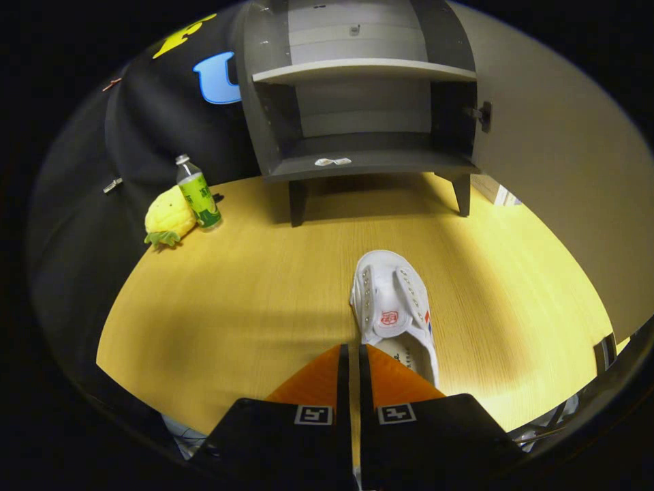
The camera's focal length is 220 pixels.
How far is the spot at 449,262 away from the green-labelled bottle at 199,195?
46.6 cm

Compute the depth of the yellow pineapple plush at 168,217 in camera coordinates.
39.7 cm

Work out how far the small white scrap at 328,161 is from the wooden table at 238,293.
26.1 cm

What's the distance to the green-labelled bottle at 199,195 from the camera position?
38.7 cm

Which is closer: the wooden table at 238,293, the spot at 516,384?
The spot at 516,384

